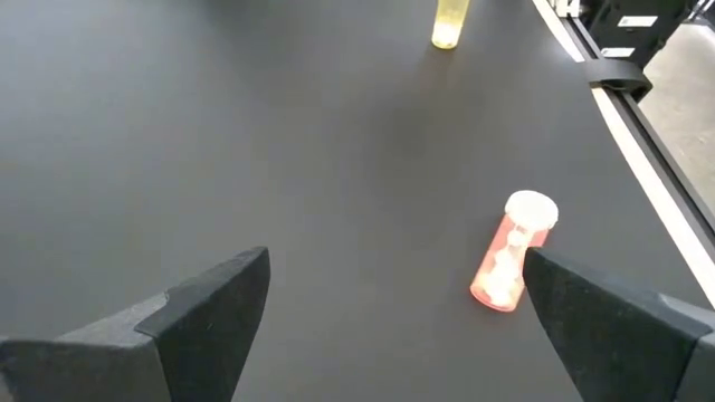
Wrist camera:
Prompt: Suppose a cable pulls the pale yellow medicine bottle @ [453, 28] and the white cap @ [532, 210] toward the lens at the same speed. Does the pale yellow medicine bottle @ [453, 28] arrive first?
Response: No

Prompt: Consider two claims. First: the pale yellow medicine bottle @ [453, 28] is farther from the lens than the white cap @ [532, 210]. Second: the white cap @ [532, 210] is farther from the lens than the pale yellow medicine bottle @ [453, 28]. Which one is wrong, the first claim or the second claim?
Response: The second claim

